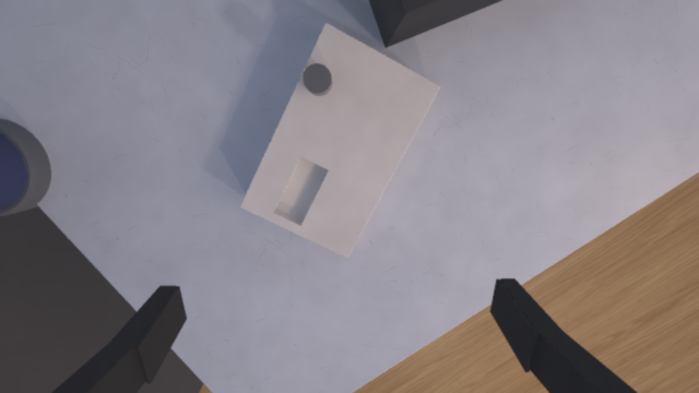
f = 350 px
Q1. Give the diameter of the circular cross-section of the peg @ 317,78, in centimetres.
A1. 2.2

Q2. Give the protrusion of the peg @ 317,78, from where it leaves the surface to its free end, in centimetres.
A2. 2.6

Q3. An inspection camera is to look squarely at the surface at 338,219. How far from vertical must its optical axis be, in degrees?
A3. 0

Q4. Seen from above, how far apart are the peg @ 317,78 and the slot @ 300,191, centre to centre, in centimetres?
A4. 9.4

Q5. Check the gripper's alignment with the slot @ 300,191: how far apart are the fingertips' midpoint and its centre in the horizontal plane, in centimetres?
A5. 3.5

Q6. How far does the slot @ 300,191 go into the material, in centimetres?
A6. 0.9

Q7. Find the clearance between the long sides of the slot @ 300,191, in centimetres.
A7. 2.7

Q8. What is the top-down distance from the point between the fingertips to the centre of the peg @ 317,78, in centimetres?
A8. 8.9

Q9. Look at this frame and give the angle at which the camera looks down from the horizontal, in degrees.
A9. 78

